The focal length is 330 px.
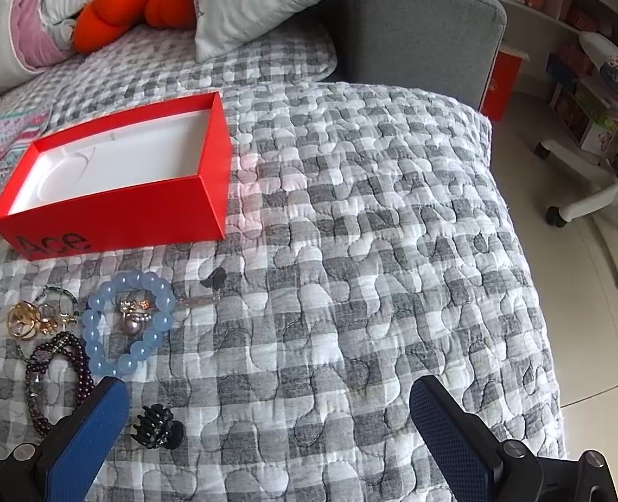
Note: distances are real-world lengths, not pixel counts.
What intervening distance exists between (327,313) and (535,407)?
0.477ft

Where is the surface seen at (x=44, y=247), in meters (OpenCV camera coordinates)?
(-0.201, -0.008, 0.197)

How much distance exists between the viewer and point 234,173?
0.249m

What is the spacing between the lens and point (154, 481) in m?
0.128

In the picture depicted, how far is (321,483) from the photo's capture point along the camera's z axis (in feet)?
0.430

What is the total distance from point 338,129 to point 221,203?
0.421 feet

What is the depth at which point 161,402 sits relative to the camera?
0.503ft

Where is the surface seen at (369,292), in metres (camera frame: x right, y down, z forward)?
(0.035, 0.024, 0.192)

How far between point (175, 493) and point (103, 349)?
0.097 m

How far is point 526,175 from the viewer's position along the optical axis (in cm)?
85.1

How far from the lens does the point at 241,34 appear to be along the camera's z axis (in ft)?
1.244

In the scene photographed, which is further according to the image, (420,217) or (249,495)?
(420,217)

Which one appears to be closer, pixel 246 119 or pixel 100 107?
pixel 246 119

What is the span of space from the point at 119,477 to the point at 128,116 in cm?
24.9

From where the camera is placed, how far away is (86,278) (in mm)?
199

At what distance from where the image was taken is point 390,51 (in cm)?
33.2

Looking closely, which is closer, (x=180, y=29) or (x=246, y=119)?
(x=246, y=119)
